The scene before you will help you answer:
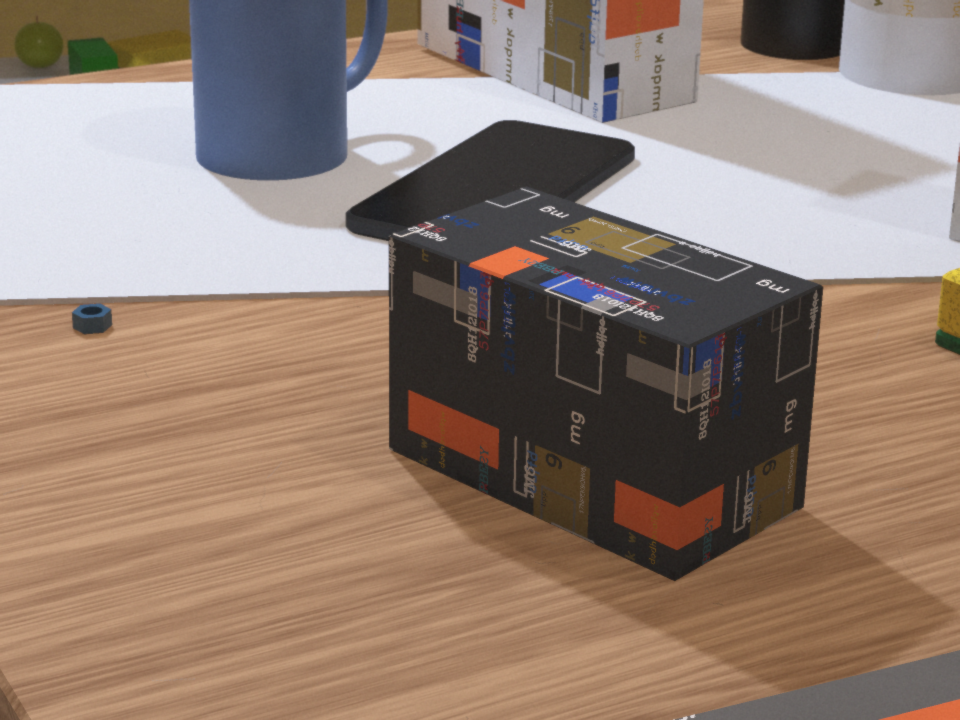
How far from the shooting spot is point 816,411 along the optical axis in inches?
29.60

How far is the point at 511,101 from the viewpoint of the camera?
1.062 metres

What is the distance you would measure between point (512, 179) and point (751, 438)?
31.0cm

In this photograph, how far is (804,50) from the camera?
114.2 cm

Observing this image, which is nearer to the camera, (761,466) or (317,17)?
(761,466)

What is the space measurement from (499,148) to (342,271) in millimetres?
145

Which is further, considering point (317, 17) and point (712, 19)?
point (712, 19)

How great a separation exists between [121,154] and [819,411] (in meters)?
0.382

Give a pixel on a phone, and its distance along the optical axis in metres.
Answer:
[492, 174], 0.939 metres

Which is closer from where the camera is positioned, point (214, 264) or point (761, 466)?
point (761, 466)

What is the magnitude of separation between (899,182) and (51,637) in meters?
0.496

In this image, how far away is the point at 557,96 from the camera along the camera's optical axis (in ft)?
3.466

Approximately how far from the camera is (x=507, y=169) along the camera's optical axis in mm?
946

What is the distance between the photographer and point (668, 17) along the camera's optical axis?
1.033 meters

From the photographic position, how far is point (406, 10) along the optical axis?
15.222 ft

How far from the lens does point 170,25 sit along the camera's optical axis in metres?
4.505

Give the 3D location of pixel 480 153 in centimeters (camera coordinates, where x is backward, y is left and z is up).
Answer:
(-96.5, 0.0, 9.3)

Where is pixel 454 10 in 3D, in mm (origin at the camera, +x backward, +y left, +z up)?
(-1113, 13, 182)
